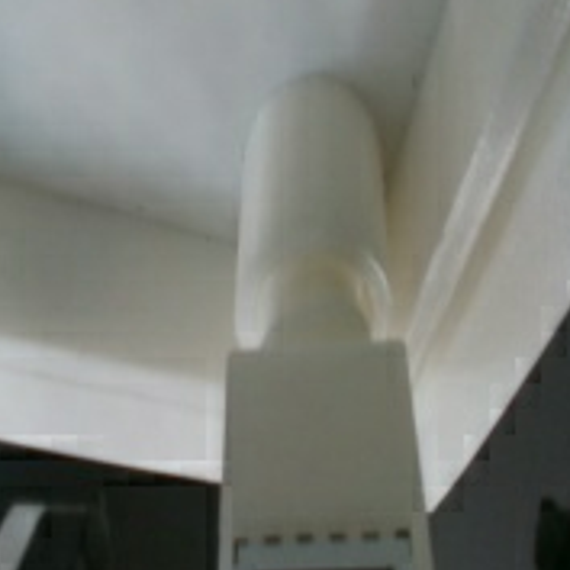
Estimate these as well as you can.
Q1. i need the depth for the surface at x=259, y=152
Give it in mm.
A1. Seen from the camera, the surface at x=259, y=152 lies at a depth of 111 mm.

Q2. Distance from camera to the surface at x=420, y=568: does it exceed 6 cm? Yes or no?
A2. yes

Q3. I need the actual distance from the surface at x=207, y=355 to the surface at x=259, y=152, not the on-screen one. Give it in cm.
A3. Taking depth into account, the surface at x=207, y=355 and the surface at x=259, y=152 are 3.1 cm apart.

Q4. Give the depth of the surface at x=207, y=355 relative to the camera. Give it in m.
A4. Along the camera's viewing axis, the surface at x=207, y=355 is 0.122 m out.

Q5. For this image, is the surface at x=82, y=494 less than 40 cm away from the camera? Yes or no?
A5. yes

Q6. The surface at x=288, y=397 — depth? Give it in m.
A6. Seen from the camera, the surface at x=288, y=397 lies at a depth of 0.083 m.

